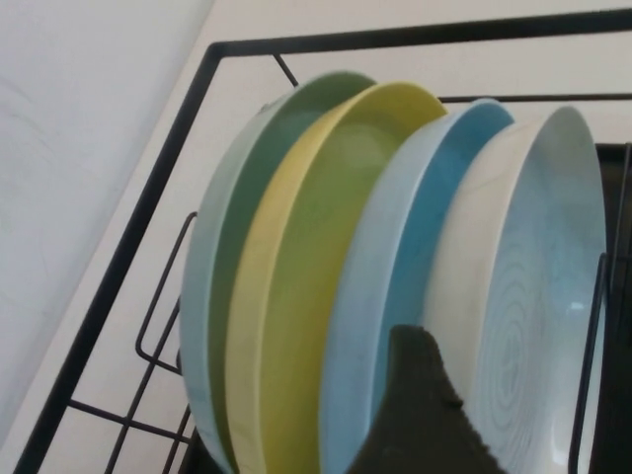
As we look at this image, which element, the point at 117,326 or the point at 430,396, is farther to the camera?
the point at 117,326

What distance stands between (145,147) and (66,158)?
84mm

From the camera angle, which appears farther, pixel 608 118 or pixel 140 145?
pixel 140 145

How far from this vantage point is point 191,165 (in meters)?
0.53

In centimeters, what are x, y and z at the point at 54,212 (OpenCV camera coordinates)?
(-20.3, -2.6, 47.9)

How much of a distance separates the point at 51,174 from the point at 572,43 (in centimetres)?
38.9

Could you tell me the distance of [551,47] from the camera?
0.40 meters

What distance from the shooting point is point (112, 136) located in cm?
52.6

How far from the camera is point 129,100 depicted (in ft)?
1.77

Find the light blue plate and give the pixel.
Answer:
(395, 237)

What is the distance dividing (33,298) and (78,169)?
0.364 ft

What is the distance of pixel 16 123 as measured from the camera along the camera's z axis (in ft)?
1.45

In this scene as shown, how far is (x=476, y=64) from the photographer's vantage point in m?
0.42

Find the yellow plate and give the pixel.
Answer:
[295, 276]

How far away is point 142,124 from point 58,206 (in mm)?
116

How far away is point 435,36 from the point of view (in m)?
0.31

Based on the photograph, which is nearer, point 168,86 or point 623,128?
point 623,128

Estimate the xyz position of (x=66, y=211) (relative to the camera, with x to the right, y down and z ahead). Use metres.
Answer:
(-0.198, -0.027, 0.490)

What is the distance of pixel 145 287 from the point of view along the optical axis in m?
0.49
